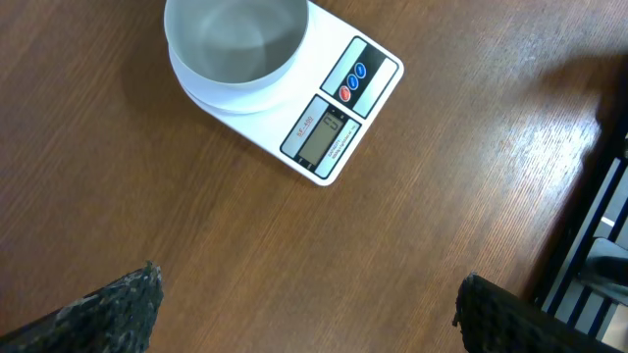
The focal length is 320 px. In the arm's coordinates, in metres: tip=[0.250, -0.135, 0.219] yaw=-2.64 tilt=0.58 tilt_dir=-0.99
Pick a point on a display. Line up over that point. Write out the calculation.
Display: pixel (321, 137)
Spot straight below the gripper: (324, 238)
Gap right in the picture ≈ -0.004 m
Gap up in the picture ≈ 0.099 m
Picture right, in the arm's axes = (cos(yaw), sin(yaw)) = (cos(-2.64), sin(-2.64)) = (-0.877, -0.481)
Picture up, in the arm's axes = (-sin(yaw), cos(yaw)) = (0.481, -0.877)
Move = gap right × picture right + gap up × picture up = -0.004 × (-0.877, -0.481) + 0.099 × (0.481, -0.877) = (0.051, -0.085) m
Goal = tip + move = (0.250, -0.135) + (0.051, -0.085) = (0.301, -0.220) m
Distance to move = √(0.051² + (-0.085)²) = 0.099 m
Lined up before the move (within 0.02 m)? 0.099 ≥ 0.02, so no
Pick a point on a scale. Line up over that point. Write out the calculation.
Scale: pixel (304, 117)
Spot straight below the gripper: (324, 238)
Gap right in the picture ≈ -0.021 m
Gap up in the picture ≈ 0.118 m
Picture right, in the arm's axes = (cos(yaw), sin(yaw)) = (cos(-2.64), sin(-2.64)) = (-0.877, -0.481)
Picture up, in the arm's axes = (-sin(yaw), cos(yaw)) = (0.481, -0.877)
Move = gap right × picture right + gap up × picture up = -0.021 × (-0.877, -0.481) + 0.118 × (0.481, -0.877) = (0.075, -0.093) m
Goal = tip + move = (0.250, -0.135) + (0.075, -0.093) = (0.325, -0.228) m
Distance to move = √(0.075² + (-0.093)²) = 0.119 m
Lined up before the move (within 0.02 m)? 0.119 ≥ 0.02, so no
